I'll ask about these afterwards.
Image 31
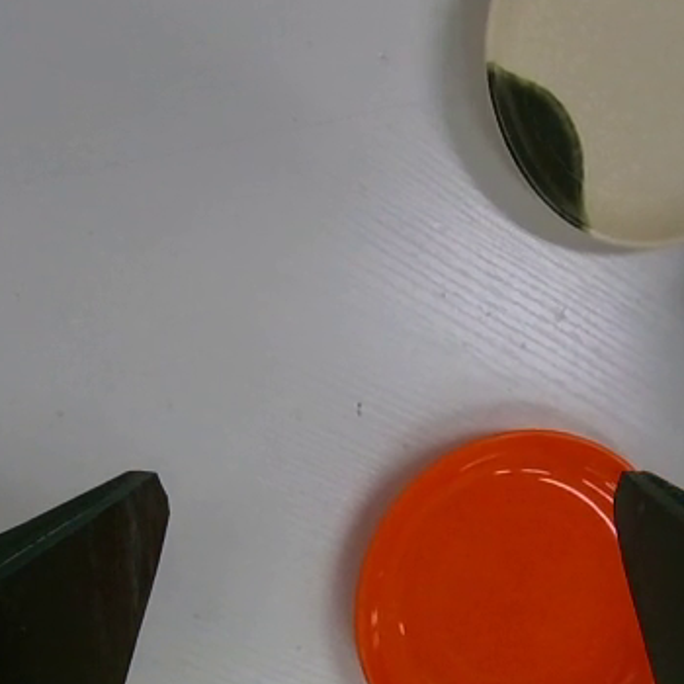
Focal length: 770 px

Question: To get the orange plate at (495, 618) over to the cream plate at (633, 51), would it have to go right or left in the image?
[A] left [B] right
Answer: [B]

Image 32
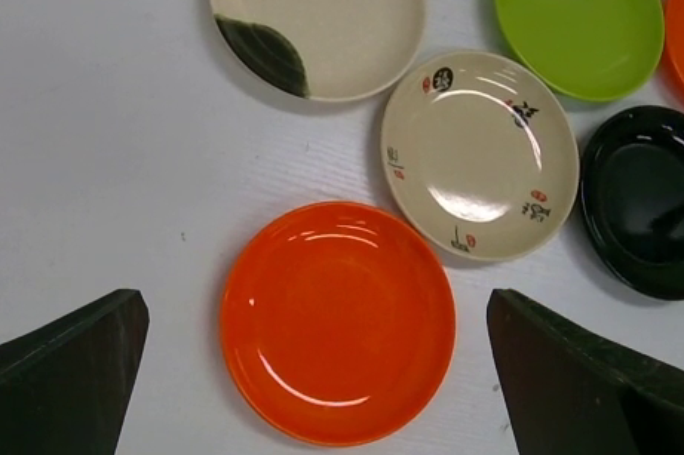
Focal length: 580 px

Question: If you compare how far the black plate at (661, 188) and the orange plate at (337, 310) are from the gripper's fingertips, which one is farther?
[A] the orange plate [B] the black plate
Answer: [B]

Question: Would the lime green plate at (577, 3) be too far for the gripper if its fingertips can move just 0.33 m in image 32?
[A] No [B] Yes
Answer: [B]

